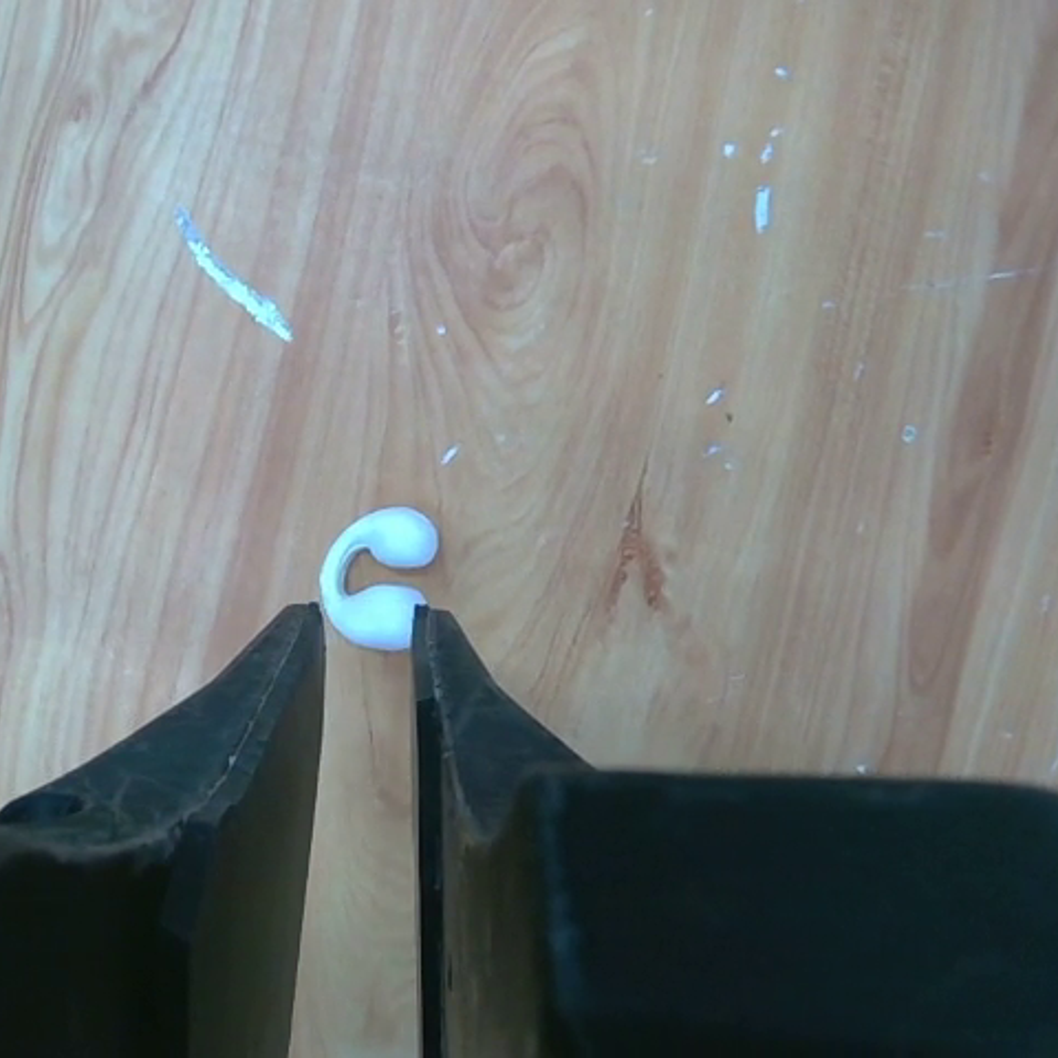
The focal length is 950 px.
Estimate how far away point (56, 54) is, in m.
0.187
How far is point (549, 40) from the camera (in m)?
0.186
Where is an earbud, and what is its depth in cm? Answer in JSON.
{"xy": [373, 616], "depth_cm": 19.0}
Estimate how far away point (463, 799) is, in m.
0.076
